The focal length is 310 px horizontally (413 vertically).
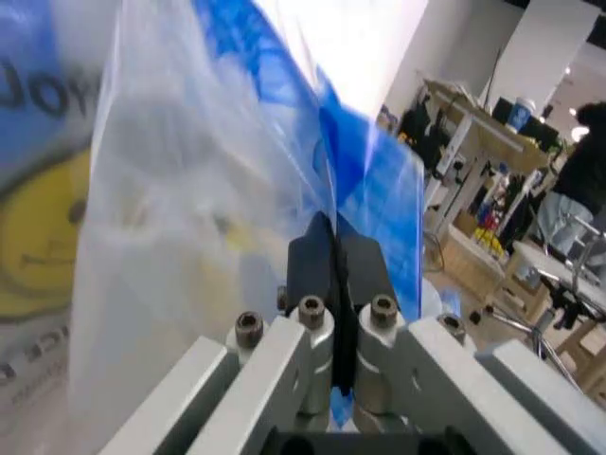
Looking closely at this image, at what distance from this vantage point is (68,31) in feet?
0.577

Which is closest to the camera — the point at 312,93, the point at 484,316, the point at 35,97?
the point at 312,93

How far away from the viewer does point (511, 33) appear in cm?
470.2

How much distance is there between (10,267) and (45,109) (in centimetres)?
8.0

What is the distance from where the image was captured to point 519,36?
4.665 m

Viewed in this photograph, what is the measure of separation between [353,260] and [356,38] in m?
0.417

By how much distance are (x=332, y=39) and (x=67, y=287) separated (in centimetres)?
36.4

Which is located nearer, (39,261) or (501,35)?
(39,261)

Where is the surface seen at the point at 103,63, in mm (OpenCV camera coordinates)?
(-129, -80, 196)

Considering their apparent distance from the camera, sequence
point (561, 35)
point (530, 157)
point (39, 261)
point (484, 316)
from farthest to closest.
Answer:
point (561, 35) → point (484, 316) → point (530, 157) → point (39, 261)

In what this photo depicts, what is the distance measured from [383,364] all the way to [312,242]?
0.139 feet

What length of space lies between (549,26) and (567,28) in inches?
8.43

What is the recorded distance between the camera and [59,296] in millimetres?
232

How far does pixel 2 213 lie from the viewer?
17.8 centimetres

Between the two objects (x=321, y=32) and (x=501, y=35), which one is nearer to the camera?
(x=321, y=32)

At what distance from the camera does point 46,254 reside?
0.678 feet

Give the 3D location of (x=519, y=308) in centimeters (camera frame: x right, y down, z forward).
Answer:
(156.6, 43.3, 220.3)

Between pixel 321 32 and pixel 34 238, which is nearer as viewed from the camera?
pixel 34 238

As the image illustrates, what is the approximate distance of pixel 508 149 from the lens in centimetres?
155.7

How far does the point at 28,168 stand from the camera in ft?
0.596

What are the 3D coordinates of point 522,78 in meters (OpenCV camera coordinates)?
(3.356, -1.725, 4.659)

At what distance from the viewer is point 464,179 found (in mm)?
2606

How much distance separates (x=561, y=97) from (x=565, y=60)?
402 mm
